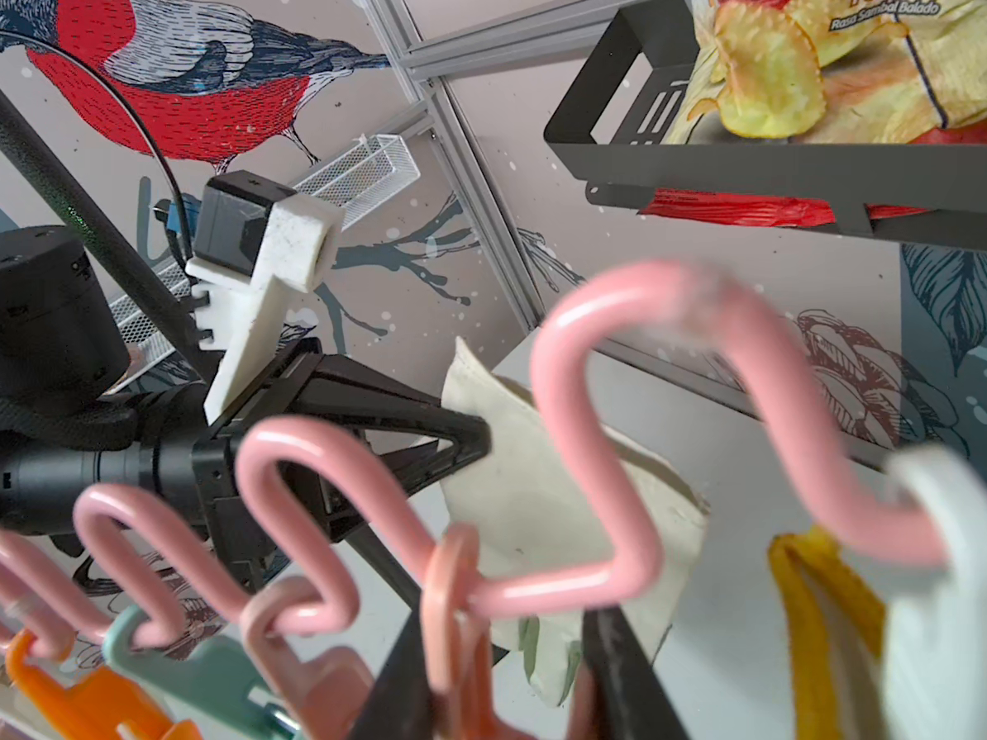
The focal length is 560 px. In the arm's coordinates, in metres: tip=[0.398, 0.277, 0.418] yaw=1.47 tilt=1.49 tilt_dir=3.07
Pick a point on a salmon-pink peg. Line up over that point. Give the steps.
Salmon-pink peg: at (460, 629)
Where the gripper would land: (514, 612)
Error right in the picture ~ -0.002 m
Error up in the picture ~ -0.009 m
Picture right, in the arm's axes = (cos(yaw), sin(yaw)) = (cos(1.47), sin(1.47)) = (0.101, 0.995)
Picture up, in the arm's axes = (-sin(yaw), cos(yaw)) = (-0.995, 0.101)
Move = error right * picture right + error up * picture up = -0.002 * (0.101, 0.995) + (-0.009) * (-0.995, 0.101) = (0.009, -0.003) m
Target = tip + move = (0.398, 0.277) + (0.009, -0.003) = (0.407, 0.274) m
Length of the move = sqrt(0.009**2 + (-0.003)**2) = 0.009 m
Lined up before moving (within 0.02 m)? 0.009 < 0.02, so yes
